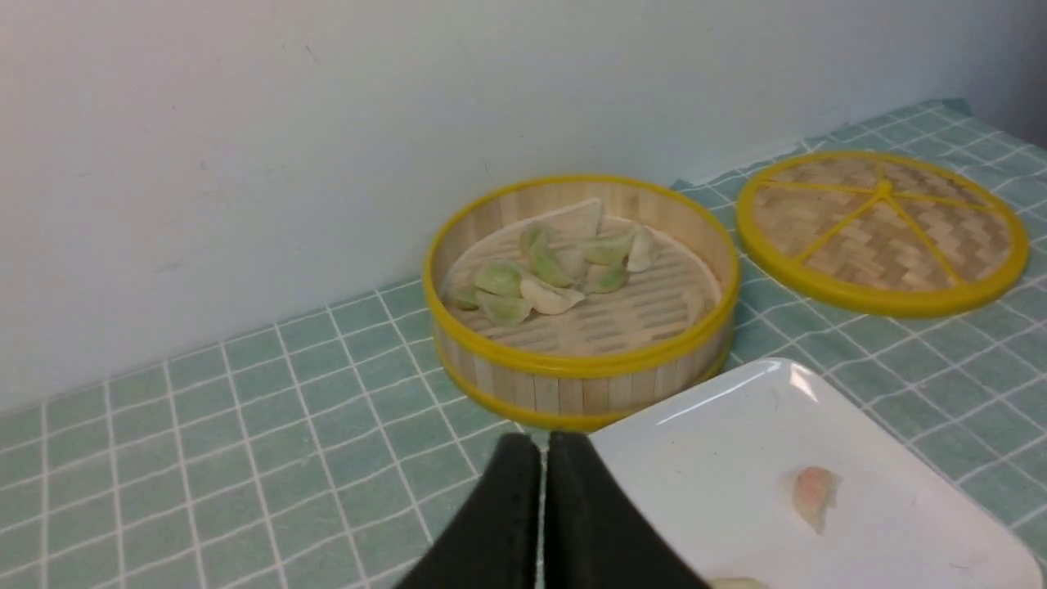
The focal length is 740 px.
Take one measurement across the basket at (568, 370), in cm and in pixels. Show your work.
Real size ≈ 23.6 cm
Opposite edges: (427, 303), (734, 303)
Size in the image = 734 - 427 = 307 px
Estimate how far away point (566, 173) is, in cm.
73.6
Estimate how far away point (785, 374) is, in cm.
56.6
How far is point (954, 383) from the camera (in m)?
0.578
